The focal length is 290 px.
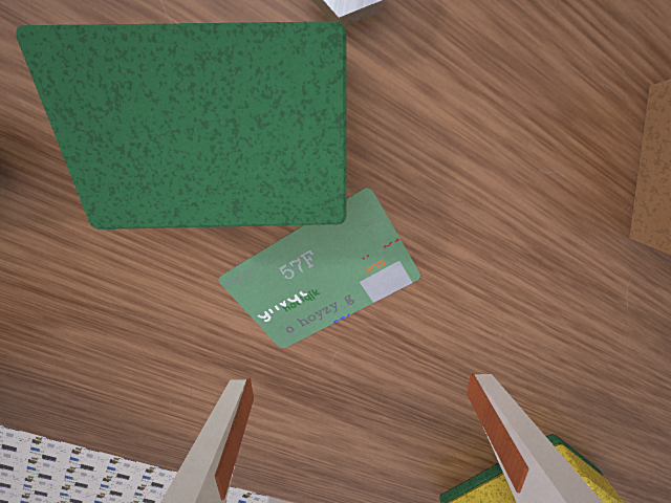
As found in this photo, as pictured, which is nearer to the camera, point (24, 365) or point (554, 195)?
point (554, 195)

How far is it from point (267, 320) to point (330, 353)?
0.041 m

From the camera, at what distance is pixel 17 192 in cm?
12.3

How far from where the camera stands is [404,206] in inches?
5.10

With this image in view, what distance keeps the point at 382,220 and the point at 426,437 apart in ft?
0.530

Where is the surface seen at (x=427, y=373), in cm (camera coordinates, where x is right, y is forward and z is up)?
(5.5, 17.3, -7.3)

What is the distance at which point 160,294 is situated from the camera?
5.76 inches

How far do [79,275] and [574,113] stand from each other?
0.229m

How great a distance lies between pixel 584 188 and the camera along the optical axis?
0.419 feet

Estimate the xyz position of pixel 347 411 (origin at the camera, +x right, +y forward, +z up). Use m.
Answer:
(0.008, 0.186, -0.102)

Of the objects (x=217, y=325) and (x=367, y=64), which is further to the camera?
(x=217, y=325)

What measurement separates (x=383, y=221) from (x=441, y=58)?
0.212 feet

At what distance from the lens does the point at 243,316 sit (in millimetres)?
153

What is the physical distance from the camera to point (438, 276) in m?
0.145

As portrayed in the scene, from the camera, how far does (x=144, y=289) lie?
0.145 metres

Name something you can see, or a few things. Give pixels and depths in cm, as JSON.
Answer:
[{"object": "card", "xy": [322, 272], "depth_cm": 14.2}, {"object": "sponge", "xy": [197, 121], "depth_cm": 8.3}]

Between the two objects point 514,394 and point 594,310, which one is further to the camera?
point 514,394

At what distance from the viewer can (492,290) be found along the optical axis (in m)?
0.149
